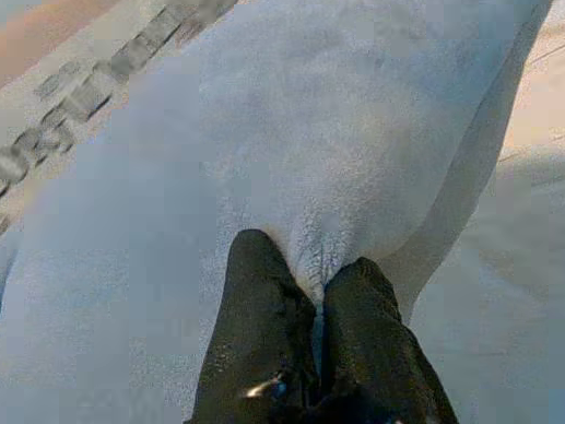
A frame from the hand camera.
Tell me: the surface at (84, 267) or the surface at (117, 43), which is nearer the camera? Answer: It looks like the surface at (84, 267) is nearer.
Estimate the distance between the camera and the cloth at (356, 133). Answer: Estimated at 113 mm.
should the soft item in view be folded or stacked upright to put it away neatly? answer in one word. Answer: folded
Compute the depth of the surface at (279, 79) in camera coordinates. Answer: Depth: 138 mm.
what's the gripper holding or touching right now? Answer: a pale bluish-grey cloth
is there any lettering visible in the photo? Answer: yes, there's some blurry dark lettering near the top left.
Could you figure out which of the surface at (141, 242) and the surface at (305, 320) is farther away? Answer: The surface at (141, 242) is the farther one.
